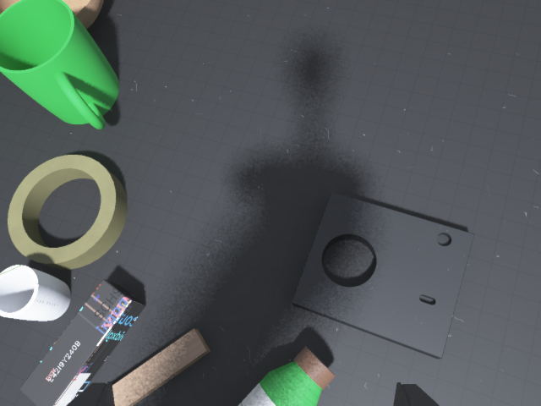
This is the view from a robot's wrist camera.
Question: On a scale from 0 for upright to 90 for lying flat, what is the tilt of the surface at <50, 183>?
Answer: 0 deg

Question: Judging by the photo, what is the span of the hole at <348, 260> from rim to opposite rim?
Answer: 1.7 inches

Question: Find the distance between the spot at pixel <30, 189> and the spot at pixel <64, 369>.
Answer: 6.7 inches

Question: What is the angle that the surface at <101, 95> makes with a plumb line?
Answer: 4 deg

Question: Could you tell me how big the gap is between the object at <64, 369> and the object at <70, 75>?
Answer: 5.4 inches

